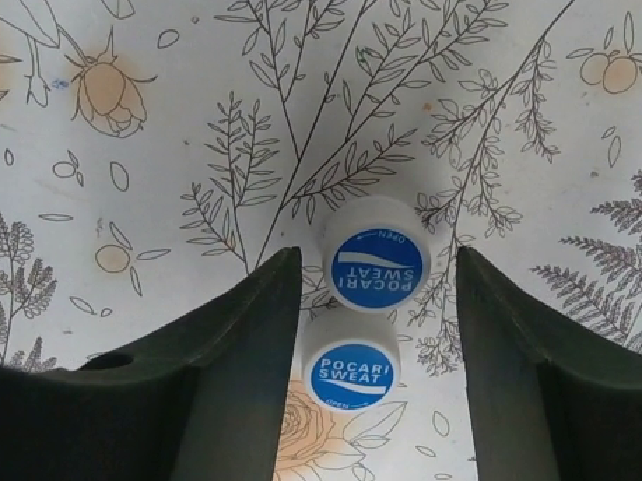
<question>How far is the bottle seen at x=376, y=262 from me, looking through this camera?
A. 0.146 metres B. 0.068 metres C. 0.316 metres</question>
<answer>A.</answer>
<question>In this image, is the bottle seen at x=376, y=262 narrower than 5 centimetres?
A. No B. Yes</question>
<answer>B.</answer>
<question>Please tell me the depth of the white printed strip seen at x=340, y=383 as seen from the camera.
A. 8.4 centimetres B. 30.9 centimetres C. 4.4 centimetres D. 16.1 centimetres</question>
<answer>D.</answer>
